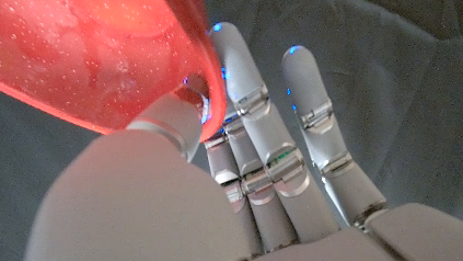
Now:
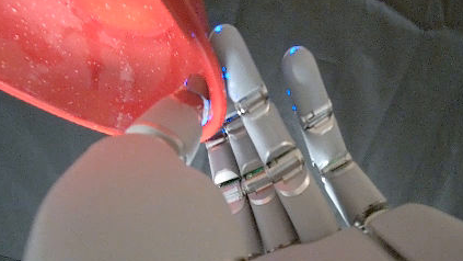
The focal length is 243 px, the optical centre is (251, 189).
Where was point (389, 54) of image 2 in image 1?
[404, 64]
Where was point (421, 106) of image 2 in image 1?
[439, 115]
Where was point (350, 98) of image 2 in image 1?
[366, 108]
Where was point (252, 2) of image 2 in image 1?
[266, 19]
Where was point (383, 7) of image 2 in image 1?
[397, 18]
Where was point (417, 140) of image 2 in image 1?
[435, 149]
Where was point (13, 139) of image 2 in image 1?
[32, 159]
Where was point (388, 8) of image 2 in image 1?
[402, 19]
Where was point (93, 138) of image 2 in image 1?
hidden
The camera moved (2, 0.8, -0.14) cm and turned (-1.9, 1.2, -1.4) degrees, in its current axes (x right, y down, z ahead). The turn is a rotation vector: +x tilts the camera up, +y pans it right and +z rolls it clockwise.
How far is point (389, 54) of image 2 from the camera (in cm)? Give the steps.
In image 1: (404, 64)
Lens distortion: small, but non-square pixels can throw off triangulation
Estimated depth ≈ 38.0 cm
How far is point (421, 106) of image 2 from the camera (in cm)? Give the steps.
In image 1: (439, 115)
Lens distortion: small, but non-square pixels can throw off triangulation
Estimated depth ≈ 40.4 cm
